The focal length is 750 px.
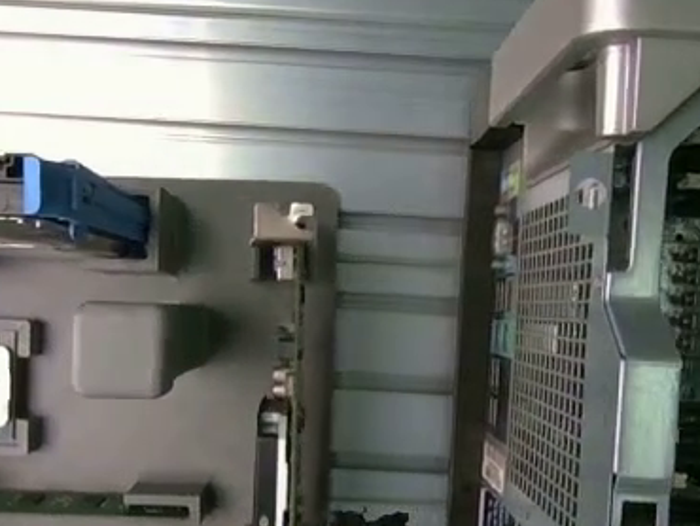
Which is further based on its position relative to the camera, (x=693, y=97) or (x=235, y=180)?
(x=235, y=180)

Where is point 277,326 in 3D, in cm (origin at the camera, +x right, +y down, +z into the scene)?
(-3.6, 3.1, 36.3)

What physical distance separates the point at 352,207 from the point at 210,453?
0.140m

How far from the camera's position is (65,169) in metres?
0.216

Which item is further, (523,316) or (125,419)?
(125,419)

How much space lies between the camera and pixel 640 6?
0.210 meters

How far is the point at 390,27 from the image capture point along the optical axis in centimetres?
37.9

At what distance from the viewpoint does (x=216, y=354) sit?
0.361m

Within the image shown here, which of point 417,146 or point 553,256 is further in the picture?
point 417,146

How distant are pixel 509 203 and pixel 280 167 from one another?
0.113m

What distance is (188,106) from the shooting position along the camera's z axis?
0.373m

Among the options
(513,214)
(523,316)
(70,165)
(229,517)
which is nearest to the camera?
(70,165)

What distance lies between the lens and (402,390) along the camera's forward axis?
1.214ft

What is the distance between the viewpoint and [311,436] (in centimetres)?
36.2

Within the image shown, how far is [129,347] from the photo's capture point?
0.726ft

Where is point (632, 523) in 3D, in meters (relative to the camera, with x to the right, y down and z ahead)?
(0.078, 0.072, 0.202)

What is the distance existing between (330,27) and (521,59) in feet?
0.431

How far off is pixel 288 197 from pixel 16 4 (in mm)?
168

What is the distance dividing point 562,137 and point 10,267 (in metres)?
0.263

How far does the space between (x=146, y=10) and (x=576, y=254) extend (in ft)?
0.815

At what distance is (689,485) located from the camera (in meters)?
0.349

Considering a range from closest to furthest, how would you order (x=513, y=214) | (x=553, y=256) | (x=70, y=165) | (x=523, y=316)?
(x=70, y=165)
(x=553, y=256)
(x=523, y=316)
(x=513, y=214)

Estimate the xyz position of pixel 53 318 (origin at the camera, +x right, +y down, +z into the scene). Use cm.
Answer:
(-14.5, 2.7, 35.8)
